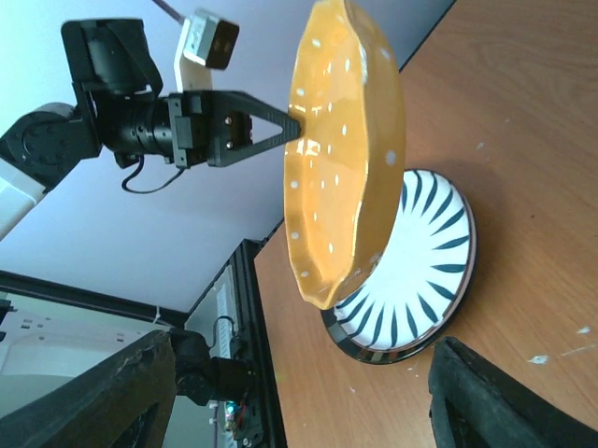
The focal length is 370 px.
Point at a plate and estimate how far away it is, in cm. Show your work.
Position in the image: (395, 315)
Endpoints: (360, 359), (459, 193)
Apparent size = sqrt((459 - 360)^2 + (359 - 193)^2) = 193 px
Real size: about 19.6 cm
Distance = focal length * real size / apparent size = 370 * 19.6 / 193 = 37.6 cm
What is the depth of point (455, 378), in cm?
8.0
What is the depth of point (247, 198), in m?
0.74
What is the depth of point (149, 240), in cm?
76.2
